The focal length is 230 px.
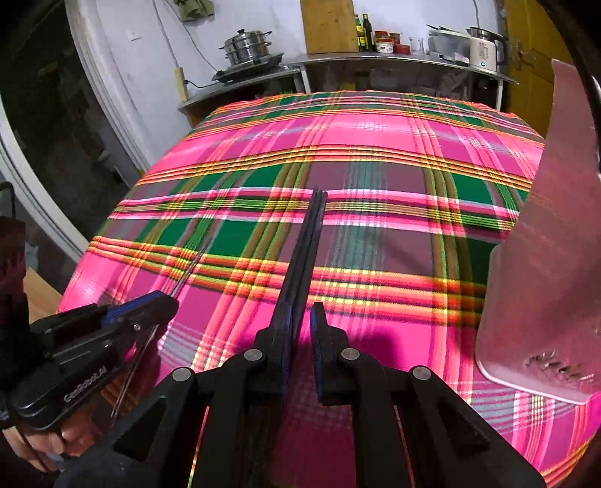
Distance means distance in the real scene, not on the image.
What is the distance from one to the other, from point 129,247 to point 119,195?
8.731ft

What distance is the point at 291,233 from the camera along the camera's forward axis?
17.1cm

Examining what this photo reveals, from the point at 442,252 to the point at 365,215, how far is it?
0.063m

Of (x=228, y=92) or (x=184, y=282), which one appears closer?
(x=184, y=282)

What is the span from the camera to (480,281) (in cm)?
11.5

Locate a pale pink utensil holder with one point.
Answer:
(533, 282)

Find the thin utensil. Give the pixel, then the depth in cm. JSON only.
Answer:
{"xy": [188, 270], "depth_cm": 17.4}

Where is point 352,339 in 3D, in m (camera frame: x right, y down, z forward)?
(0.029, 0.047, 0.116)

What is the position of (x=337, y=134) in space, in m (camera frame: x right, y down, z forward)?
(0.045, -0.136, 0.242)

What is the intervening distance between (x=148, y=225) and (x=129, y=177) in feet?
6.300

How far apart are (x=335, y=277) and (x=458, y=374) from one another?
0.312 ft

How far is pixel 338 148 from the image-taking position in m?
0.222

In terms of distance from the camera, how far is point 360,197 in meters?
0.177

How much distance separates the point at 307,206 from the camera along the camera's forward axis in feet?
0.607

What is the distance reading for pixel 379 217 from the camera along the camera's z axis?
0.161 metres

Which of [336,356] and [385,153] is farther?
[385,153]

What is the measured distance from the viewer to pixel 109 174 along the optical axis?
2.021 metres

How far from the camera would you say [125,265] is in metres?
0.201

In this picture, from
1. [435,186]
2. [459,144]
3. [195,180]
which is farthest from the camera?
[195,180]
